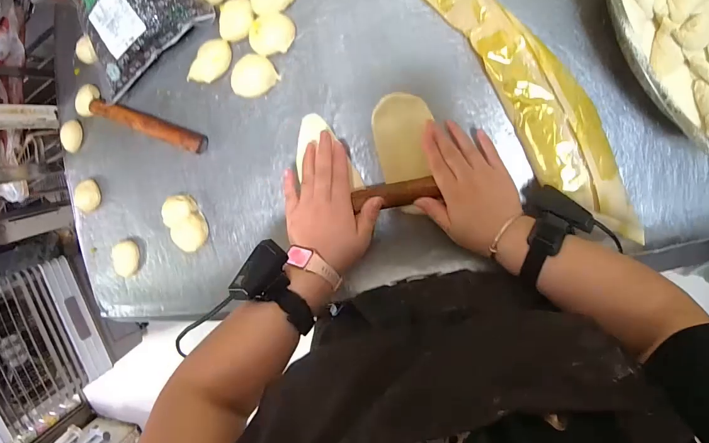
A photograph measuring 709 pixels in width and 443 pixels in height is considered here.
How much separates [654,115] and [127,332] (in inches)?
71.92

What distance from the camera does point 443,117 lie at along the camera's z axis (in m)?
0.45

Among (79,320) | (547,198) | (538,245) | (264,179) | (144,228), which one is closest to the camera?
(538,245)

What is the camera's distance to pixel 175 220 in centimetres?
51.3

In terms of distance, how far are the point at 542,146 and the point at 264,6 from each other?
38.7cm

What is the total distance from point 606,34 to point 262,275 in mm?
524

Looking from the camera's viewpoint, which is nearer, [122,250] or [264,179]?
[264,179]

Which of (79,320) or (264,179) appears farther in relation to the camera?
(79,320)

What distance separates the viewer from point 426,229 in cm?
48.3

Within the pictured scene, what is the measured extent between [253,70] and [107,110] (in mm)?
268

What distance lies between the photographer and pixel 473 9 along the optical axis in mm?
393

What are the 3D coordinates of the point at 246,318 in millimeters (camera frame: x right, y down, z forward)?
(-109, 98, 373)

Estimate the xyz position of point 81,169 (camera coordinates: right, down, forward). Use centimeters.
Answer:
(-48.6, -10.0, 56.7)

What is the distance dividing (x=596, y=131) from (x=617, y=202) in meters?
0.09

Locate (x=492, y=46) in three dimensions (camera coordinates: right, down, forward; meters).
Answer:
(0.159, -0.201, 0.395)

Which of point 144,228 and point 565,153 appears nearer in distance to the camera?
point 565,153

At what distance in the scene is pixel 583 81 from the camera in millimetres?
406

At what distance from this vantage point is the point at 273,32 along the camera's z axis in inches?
17.71

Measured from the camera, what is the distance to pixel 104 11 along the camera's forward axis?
403 millimetres

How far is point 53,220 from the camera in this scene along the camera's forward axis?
1373 millimetres

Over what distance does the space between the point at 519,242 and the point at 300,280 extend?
0.766 ft

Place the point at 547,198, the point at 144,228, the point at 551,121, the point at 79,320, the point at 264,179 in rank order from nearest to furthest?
the point at 551,121 → the point at 547,198 → the point at 264,179 → the point at 144,228 → the point at 79,320

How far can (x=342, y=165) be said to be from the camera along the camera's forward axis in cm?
44.2
